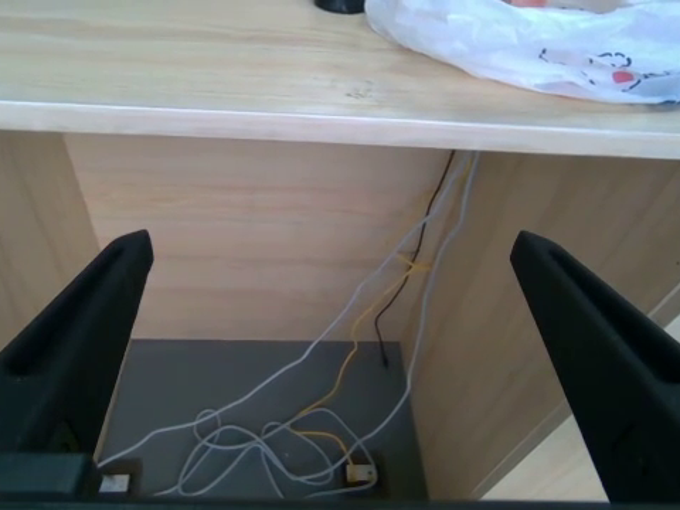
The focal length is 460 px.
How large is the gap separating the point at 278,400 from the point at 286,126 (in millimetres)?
965

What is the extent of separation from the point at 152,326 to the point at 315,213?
546 millimetres

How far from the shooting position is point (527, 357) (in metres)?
0.683

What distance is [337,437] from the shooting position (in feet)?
3.582

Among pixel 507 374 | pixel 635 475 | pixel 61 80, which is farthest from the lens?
pixel 507 374

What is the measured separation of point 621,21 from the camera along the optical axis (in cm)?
29.9

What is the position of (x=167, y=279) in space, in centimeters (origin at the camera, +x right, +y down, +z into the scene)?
(-39.2, 5.8, 103.1)

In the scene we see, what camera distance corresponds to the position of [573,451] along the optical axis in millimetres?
706

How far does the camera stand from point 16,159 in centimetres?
63.1

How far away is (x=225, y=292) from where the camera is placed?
108.3cm

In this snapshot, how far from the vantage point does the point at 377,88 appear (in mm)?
307

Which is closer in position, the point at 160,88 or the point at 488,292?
the point at 160,88

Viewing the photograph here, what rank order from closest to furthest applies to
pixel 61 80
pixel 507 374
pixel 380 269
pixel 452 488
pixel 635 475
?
pixel 635 475
pixel 61 80
pixel 507 374
pixel 452 488
pixel 380 269

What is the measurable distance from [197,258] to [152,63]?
735 mm

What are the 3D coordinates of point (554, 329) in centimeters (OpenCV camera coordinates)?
(5.2, 1.8, 11.7)

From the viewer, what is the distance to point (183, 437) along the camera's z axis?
1.039 m

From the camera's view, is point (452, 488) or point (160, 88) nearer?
point (160, 88)

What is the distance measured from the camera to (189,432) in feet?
3.430

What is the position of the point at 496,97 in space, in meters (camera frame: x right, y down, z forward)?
(0.104, -0.105, 0.320)

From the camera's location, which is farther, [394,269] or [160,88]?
[394,269]

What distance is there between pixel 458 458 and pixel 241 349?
0.582 meters

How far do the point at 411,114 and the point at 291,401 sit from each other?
96.6cm

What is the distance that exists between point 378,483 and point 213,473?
372 mm
